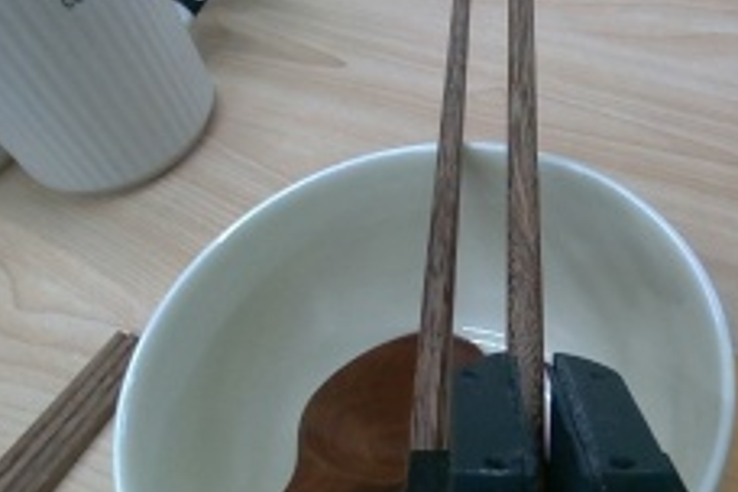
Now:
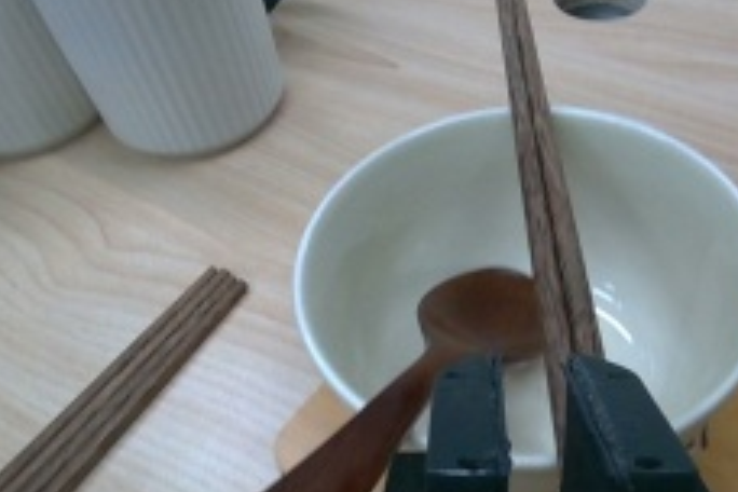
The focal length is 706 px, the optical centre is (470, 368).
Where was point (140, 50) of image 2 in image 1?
[20, 84]
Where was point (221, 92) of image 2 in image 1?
[129, 120]
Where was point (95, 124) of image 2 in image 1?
[9, 162]
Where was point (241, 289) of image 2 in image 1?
hidden
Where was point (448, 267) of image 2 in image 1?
[366, 337]
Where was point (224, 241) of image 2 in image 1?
[139, 295]
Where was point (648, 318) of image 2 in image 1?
hidden
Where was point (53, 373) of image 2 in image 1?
out of view
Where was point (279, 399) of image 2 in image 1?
out of view
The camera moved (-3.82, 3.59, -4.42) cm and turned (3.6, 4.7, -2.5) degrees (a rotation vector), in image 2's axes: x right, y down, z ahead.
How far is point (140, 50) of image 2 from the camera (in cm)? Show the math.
Match in image 1: (20, 84)
Lens distortion: small
Corrected for the turn = (20, 84) rotated by (-3.6, -4.7, 2.5) degrees = (-41, 99)
Shift in x = -41 - 140 = -181 px
Pixels from centre = -41 - 470 = -511 px
Depth = (focal length * move right - pixels from centre * move ahead) / shift = (706 * (-3.82) - (-511) * (-4.42)) / (-181) = (-2696.92 - 2258.62) / (-181) = -4955.54 / (-181) = 27.4 cm
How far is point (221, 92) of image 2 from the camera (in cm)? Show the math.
Match in image 1: (129, 120)
Lens distortion: small
Corrected for the turn = (129, 120) rotated by (-3.6, -4.7, 2.5) degrees = (73, 143)
Shift in x = 73 - 221 = -148 px
Pixels from centre = 73 - 470 = -397 px
Depth = (focal length * move right - pixels from centre * move ahead) / shift = (706 * (-3.82) - (-397) * (-4.42)) / (-148) = (-2696.92 - 1754.74) / (-148) = -4451.66 / (-148) = 30.1 cm
